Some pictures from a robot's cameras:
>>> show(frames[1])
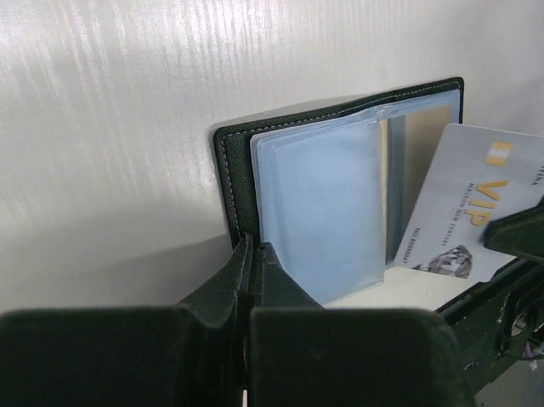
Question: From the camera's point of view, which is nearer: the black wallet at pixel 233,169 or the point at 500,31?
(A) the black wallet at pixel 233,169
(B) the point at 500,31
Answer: A

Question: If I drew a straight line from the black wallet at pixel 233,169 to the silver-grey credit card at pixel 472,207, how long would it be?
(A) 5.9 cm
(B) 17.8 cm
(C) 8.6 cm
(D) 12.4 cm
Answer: D

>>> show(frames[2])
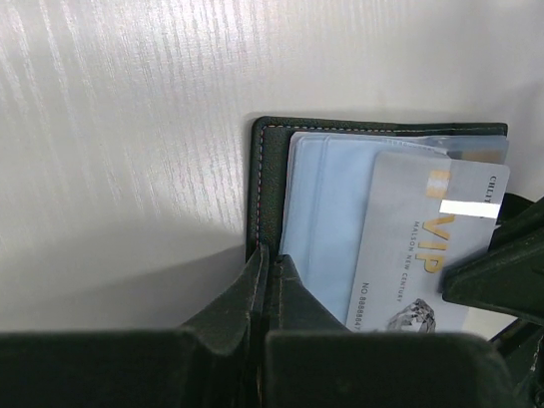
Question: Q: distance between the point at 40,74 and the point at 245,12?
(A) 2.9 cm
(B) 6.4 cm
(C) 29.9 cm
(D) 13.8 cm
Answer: B

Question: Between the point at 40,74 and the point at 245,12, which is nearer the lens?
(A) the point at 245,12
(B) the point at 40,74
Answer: B

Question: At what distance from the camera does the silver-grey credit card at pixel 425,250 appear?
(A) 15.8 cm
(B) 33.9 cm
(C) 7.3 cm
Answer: A

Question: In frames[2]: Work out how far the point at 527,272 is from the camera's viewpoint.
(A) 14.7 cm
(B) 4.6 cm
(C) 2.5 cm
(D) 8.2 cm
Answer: A

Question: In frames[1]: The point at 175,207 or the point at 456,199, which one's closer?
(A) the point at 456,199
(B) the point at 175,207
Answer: B

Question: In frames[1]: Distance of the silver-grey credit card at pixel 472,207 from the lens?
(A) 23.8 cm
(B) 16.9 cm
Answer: B

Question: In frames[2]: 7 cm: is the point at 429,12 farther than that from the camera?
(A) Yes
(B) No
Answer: A

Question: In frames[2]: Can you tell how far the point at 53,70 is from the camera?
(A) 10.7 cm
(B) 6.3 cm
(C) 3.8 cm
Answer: A

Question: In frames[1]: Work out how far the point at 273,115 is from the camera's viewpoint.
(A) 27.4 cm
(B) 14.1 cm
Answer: B

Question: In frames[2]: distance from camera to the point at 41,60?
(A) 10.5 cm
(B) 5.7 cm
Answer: A

